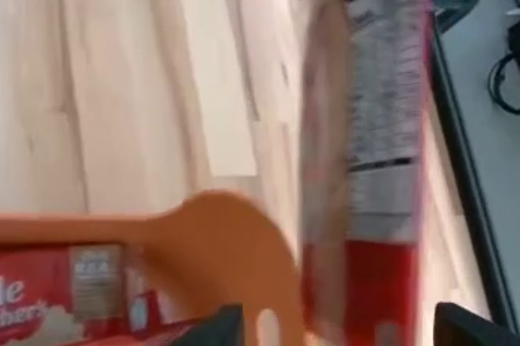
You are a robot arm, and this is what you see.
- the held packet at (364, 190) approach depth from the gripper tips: 0.08 metres
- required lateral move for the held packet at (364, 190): Right
